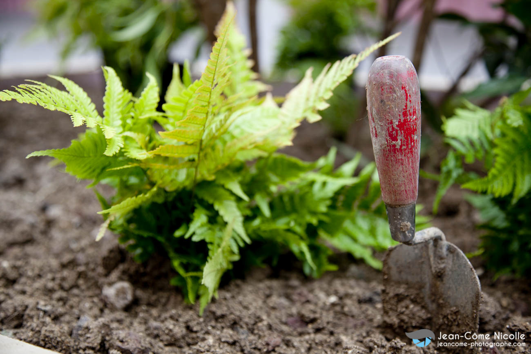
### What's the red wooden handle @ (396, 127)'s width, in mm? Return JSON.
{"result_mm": 35}

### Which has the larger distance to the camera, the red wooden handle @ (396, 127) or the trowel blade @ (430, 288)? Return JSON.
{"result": "trowel blade"}

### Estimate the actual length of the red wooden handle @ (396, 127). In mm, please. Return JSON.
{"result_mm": 105}

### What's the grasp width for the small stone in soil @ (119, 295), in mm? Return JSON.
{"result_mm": 25}

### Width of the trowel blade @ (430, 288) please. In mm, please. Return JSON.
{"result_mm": 86}

